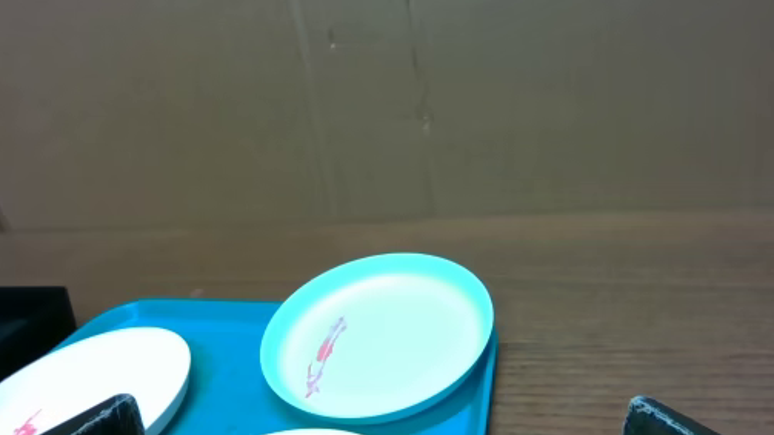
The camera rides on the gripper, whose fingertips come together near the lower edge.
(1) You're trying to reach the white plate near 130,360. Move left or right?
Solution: left
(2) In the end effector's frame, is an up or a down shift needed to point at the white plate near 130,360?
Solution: down
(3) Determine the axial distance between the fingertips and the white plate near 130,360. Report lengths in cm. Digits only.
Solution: 29
